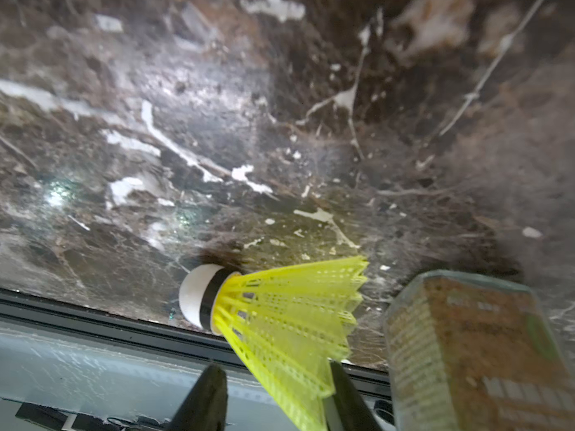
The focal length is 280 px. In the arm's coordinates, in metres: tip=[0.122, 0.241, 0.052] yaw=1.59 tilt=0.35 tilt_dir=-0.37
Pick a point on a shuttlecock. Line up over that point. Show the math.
Shuttlecock: at (267, 308)
Going straight down, the gripper lands at: (285, 294)
Gap right in the image ~ -0.007 m
Gap up in the image ~ -0.001 m
Image right, in the arm's axes = (cos(yaw), sin(yaw)) = (cos(1.59), sin(1.59)) = (-0.019, 1.000)
Image up, in the arm's axes = (-sin(yaw), cos(yaw)) = (-1.000, -0.019)
Move = gap right * image right + gap up * image up = -0.007 * (-0.019, 1.000) + (-0.001) * (-1.000, -0.019) = (0.001, -0.007) m
New position = tip + move = (0.122, 0.241) + (0.001, -0.007) = (0.123, 0.234) m
Distance to move = sqrt(0.001**2 + (-0.007)**2) = 0.007 m
Lined up before the move (within 0.02 m)? 0.007 < 0.02, so yes
